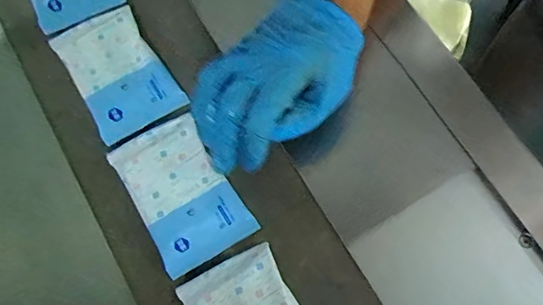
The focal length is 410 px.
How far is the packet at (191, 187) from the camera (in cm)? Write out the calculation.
Edge pixels: (143, 132), (216, 256)
Actual size ≈ 13.0 cm
Apparent size = √((216 − 143)² + (256 − 132)²) = 144 px
Depth = focal length × actual size / apparent size = 410 × 13.0 / 144 = 37.0 cm
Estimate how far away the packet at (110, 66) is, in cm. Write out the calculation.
Edge pixels: (90, 18), (149, 125)
Actual size ≈ 12.1 cm
Apparent size = √((149 − 90)² + (125 − 18)²) = 122 px
Depth = focal length × actual size / apparent size = 410 × 12.1 / 122 = 40.7 cm
